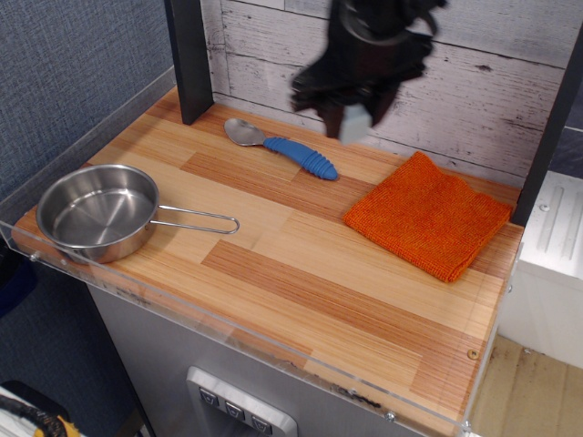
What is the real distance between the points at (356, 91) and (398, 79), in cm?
3.0
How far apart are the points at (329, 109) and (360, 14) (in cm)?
7.4
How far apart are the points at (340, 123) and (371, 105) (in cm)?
3.6
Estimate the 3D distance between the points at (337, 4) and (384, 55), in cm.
4.3
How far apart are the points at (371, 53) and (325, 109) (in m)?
0.056
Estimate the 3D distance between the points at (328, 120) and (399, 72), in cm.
5.9
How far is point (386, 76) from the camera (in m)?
0.390
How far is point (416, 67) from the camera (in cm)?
39.5
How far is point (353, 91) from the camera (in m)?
0.390
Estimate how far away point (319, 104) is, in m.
0.388
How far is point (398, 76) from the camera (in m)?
0.386
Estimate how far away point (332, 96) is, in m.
0.377
